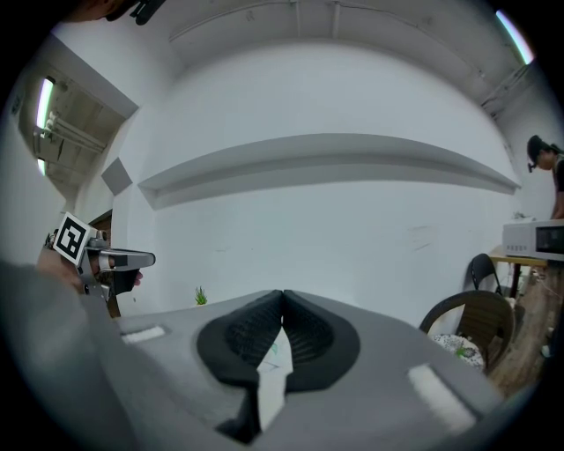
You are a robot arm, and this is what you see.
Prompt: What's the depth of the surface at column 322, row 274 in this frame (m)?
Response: 0.574 metres

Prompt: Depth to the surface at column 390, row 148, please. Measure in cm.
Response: 52.1 centimetres

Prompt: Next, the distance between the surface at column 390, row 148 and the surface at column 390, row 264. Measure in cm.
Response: 59.6 centimetres

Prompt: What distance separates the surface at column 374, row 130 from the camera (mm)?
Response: 443 millimetres

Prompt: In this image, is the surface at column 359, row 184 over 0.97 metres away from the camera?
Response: No

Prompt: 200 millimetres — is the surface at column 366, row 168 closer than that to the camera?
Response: No

